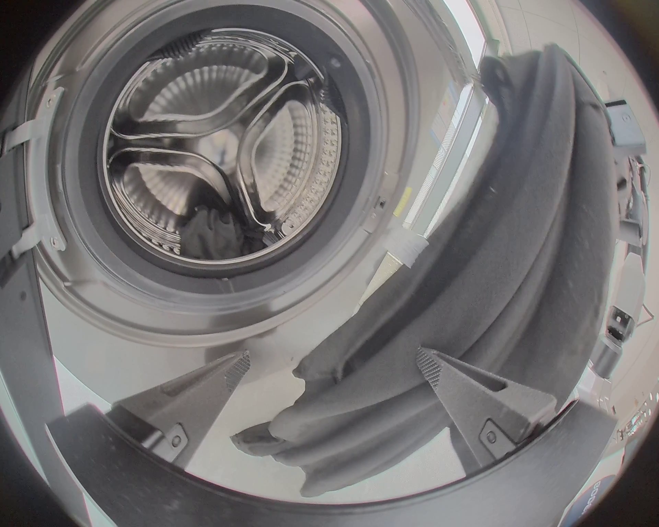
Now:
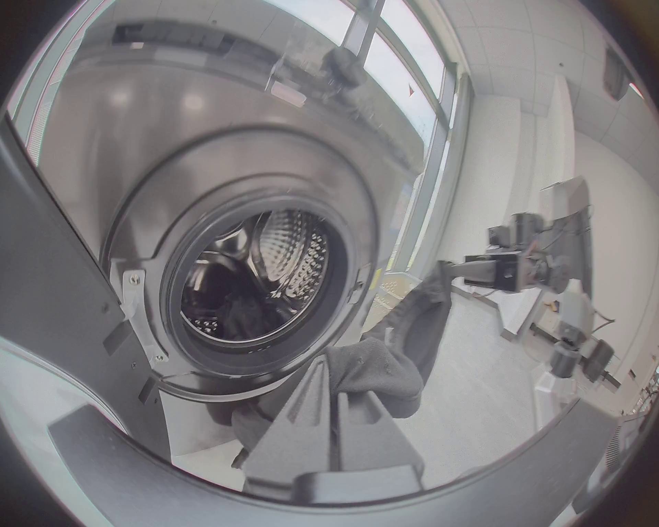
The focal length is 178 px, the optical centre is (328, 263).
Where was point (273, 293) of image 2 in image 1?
[266, 227]
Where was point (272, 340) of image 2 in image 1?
[244, 269]
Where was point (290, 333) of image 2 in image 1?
[272, 262]
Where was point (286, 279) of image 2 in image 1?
[284, 212]
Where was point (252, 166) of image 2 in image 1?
out of view
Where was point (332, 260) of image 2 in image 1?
[345, 153]
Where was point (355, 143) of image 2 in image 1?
out of view
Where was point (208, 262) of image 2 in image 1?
[185, 171]
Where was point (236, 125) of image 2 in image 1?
out of view
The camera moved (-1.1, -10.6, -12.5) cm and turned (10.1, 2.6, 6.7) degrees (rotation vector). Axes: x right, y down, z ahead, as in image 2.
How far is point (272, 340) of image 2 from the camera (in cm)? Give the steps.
Match in image 1: (244, 269)
Lens distortion: too large to triangulate
Depth: about 37.3 cm
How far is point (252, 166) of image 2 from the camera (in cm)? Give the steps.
Match in image 1: out of view, so can't triangulate
Depth: about 16.3 cm
